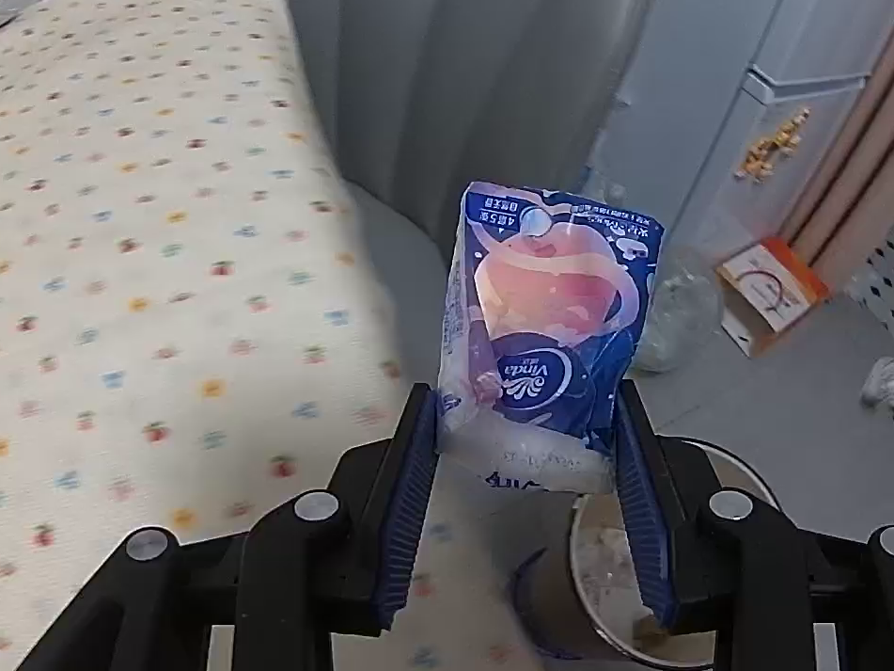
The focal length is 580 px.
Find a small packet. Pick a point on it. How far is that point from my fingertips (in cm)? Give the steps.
Where the fingertips would meet: pixel (518, 403), depth ≈ 13.1 cm
Small packet: pixel (548, 284), depth ≈ 12.8 cm
Ahead = object depth − fingertip depth = 12.8 − 13.1 = -0.3 cm
Right of the fingertips ≈ 0.7 cm
Down from the fingertips ≈ -2.8 cm
Straight-line distance = √(ahead² + right² + down²) = √((-0.3)² + 0.7² + (-2.8)²) = 2.9 cm
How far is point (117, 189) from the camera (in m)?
0.223
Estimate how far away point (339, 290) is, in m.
0.218
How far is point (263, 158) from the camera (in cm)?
25.9
